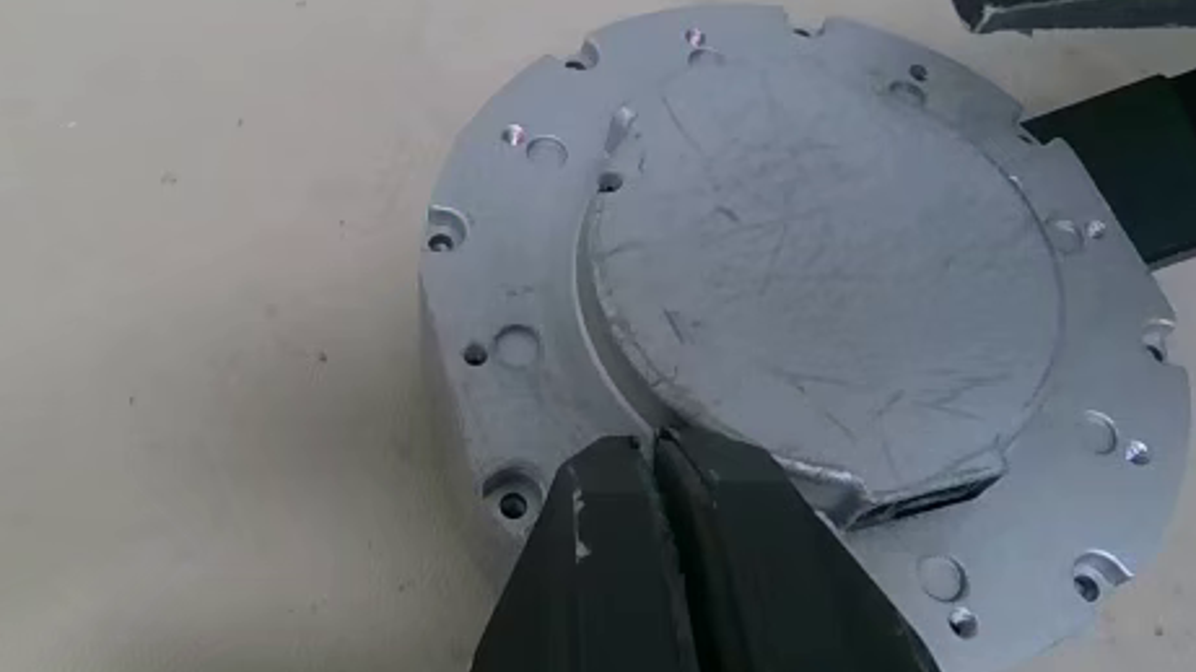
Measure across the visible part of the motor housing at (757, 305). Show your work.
Actual span ~ 9.4 cm
Opposite edges: (430, 203), (1187, 441)
Apparent span = sqrt((1187 - 430)**2 + (441 - 203)**2) = 794 px
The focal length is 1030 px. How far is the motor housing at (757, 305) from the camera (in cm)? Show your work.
Depth = focal length * actual span / apparent span = 1030 * 9.4 / 794 = 12.2 cm
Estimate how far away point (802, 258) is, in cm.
11.7
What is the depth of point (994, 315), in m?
0.117
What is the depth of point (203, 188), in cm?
15.3
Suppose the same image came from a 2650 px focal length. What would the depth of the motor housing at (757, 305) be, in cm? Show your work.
Depth = focal length * actual span / apparent span = 2650 * 9.4 / 794 = 31.4 cm
